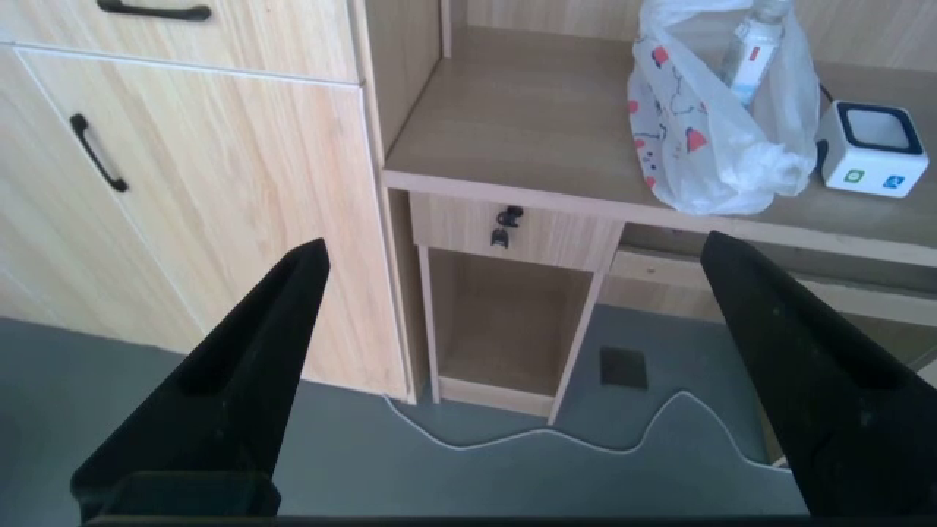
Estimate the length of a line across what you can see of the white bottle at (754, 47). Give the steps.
True size ≈ 4.6 cm
Edge pixels: (733, 37), (772, 55)
Apparent size = sqrt((772 - 733)^2 + (55 - 37)^2) = 43 px
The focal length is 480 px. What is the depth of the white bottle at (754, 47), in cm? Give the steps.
Distance from the camera = focal length * true size / apparent size = 480 * 4.6 / 43 = 51.3 cm
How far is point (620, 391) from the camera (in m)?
1.06
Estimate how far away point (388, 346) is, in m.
0.84
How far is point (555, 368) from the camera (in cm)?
96.4
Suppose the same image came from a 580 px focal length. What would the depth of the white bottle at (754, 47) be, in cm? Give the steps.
Distance from the camera = focal length * true size / apparent size = 580 * 4.6 / 43 = 62.0 cm
